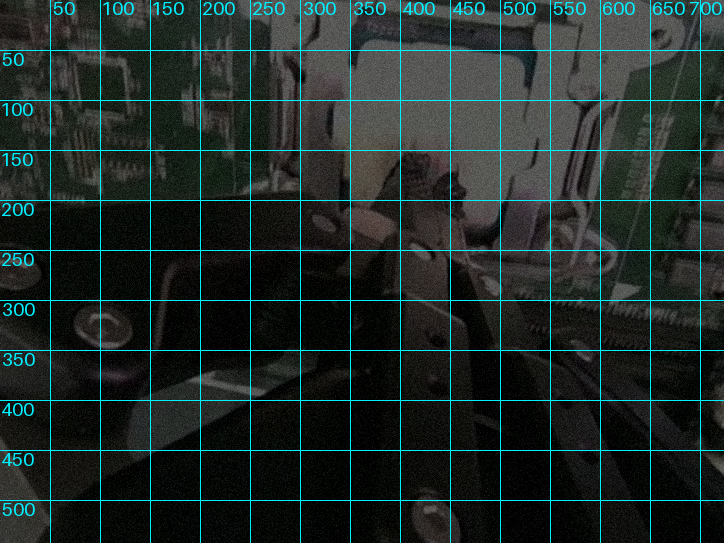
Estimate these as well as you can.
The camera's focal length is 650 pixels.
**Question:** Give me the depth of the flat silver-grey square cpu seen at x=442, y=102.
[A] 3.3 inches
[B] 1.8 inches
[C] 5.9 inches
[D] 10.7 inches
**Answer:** C

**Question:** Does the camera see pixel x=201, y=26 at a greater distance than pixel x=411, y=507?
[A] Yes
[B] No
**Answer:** A

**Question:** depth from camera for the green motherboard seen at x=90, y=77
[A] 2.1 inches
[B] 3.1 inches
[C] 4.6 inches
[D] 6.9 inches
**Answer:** D

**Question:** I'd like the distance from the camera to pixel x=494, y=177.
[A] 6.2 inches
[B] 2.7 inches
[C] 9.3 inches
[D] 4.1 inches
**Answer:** A

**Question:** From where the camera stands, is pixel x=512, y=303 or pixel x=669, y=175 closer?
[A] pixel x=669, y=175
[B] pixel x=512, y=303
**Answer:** B

